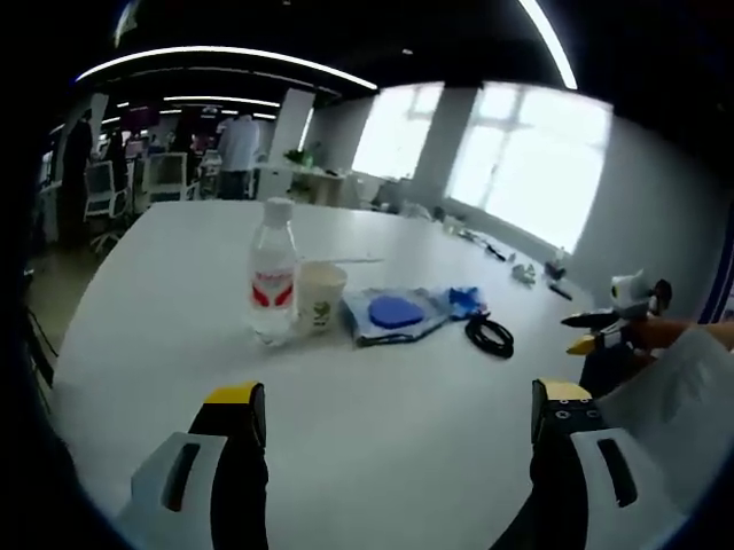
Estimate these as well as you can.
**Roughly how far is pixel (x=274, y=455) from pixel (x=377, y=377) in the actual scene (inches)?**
6.4 in

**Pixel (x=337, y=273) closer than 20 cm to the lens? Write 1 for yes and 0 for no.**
0

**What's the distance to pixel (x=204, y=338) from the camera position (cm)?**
23.7 cm

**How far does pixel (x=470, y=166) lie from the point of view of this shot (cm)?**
260.6 cm

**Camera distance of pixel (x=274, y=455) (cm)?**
15.6 cm

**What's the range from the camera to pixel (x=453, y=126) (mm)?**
2655 mm

